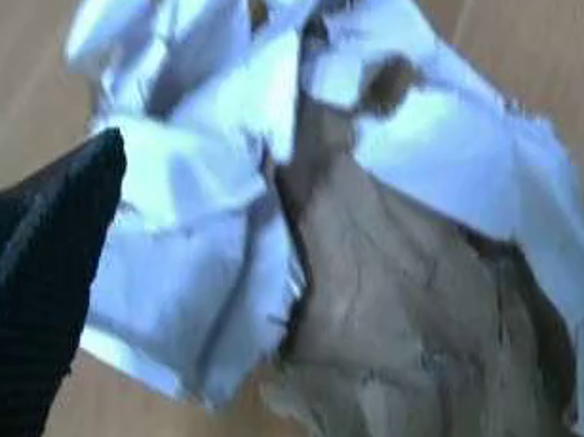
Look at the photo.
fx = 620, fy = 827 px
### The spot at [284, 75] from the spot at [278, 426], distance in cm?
Around 7.2 centimeters, point to point.

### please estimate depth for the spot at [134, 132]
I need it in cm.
Estimated at 14.8 centimeters.

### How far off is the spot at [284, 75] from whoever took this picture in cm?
The depth is 14.0 centimeters.

